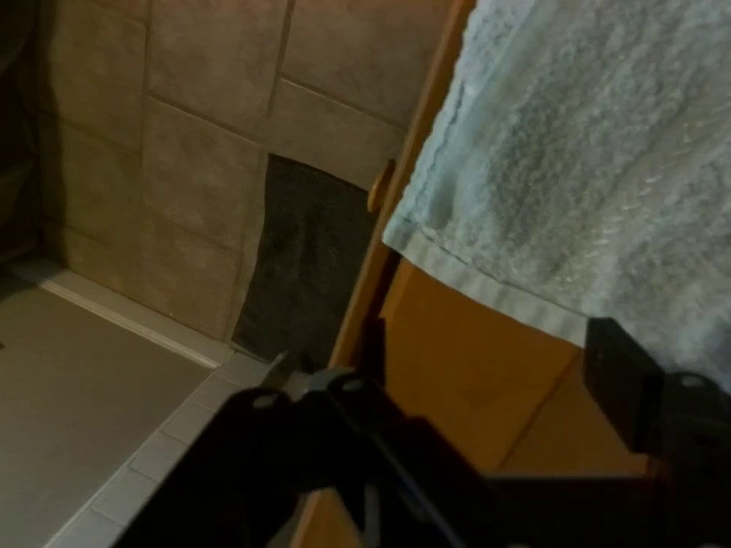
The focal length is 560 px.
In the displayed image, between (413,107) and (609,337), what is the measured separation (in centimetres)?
108.6

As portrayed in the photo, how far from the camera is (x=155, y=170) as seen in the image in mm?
1506

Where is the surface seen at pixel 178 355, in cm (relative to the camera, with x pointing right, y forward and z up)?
(-53.8, 163.5, -23.5)

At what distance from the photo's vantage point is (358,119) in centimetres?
122.8

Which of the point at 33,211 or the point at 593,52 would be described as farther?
the point at 33,211

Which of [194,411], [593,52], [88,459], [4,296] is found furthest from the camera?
[4,296]

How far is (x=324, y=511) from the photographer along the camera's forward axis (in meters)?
0.362

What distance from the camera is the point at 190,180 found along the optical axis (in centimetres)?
148.1

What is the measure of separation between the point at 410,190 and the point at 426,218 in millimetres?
13

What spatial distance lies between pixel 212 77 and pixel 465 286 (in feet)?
4.061

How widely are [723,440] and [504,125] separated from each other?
13.7 cm

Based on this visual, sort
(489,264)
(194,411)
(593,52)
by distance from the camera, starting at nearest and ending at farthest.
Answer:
(593,52), (489,264), (194,411)

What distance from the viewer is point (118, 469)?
1.296 m

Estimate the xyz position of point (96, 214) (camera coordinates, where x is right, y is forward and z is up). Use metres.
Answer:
(-0.782, 1.661, 0.174)

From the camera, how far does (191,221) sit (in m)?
1.547

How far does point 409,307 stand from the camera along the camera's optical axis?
25.9 cm

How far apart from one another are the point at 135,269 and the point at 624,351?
1.754 meters

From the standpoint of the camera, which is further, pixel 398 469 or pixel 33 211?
pixel 33 211

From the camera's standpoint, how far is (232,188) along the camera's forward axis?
1.444 metres

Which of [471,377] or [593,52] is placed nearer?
[593,52]

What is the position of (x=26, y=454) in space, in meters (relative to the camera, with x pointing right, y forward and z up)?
(-0.768, 1.296, -0.411)

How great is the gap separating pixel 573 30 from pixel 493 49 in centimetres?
2.7

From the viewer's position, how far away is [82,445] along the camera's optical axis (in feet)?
4.385
